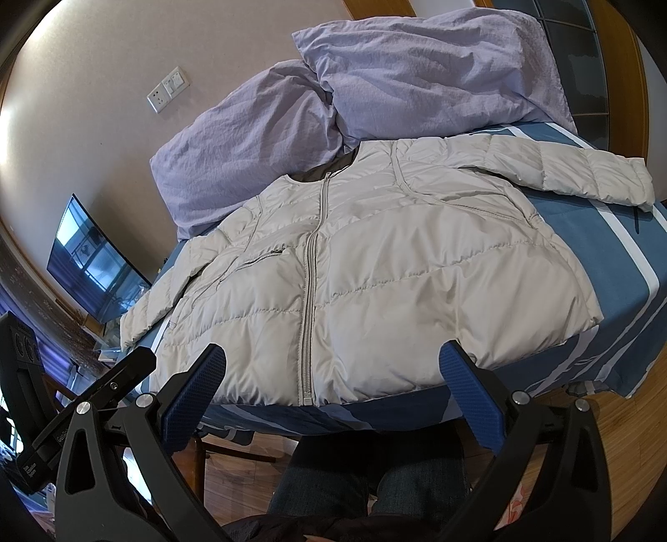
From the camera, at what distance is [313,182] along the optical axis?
50.7 cm

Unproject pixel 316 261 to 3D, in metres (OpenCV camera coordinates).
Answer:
(-0.018, -0.012, 0.282)

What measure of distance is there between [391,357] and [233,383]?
0.125 metres

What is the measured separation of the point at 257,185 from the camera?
2.063ft

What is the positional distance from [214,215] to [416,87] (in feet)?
2.056

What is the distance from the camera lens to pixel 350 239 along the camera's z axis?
28.1 centimetres

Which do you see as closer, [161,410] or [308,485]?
[161,410]

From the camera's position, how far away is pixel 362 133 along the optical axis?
550 mm

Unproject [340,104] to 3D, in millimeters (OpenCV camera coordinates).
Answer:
(19, -400, 517)

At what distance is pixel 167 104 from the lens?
1.844 feet

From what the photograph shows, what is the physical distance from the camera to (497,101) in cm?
40.1

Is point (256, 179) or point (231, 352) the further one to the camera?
point (256, 179)

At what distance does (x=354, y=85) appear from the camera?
18.31 inches

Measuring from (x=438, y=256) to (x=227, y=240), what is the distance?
0.421 metres

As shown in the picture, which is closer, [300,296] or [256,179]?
[300,296]

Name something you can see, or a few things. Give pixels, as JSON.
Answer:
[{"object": "dark screen", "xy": [92, 263]}, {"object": "wooden floor", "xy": [625, 430]}]

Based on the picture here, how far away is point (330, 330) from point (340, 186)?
31.0 centimetres

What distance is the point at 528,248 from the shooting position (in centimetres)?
17.3
